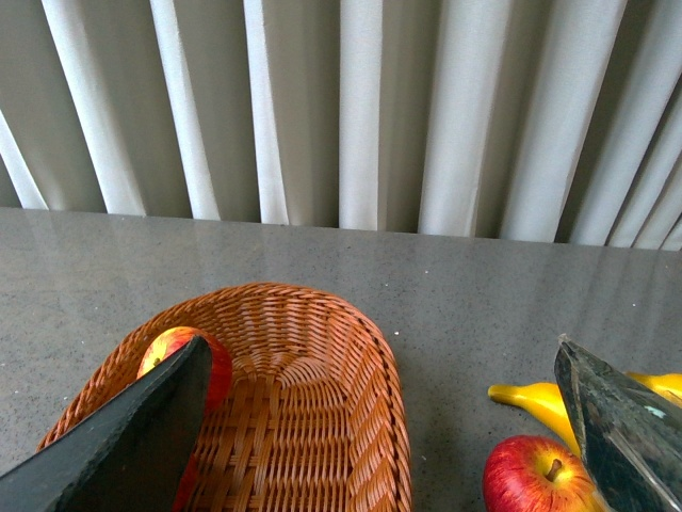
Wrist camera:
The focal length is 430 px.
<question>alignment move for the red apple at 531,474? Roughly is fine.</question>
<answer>Right by 4 inches, down by 7 inches</answer>
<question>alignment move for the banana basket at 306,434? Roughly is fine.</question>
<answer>Left by 1 inch, down by 9 inches</answer>
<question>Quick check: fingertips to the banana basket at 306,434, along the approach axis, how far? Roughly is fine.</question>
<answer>6 inches</answer>
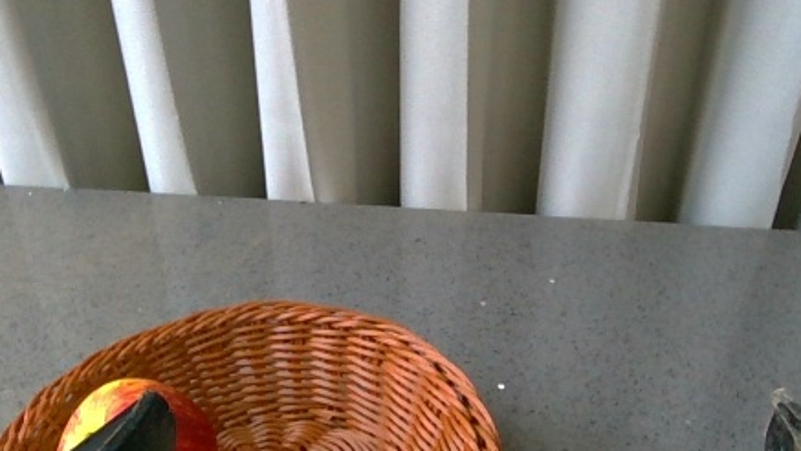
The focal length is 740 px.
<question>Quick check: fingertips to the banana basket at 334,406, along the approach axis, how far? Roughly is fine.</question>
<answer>10 inches</answer>
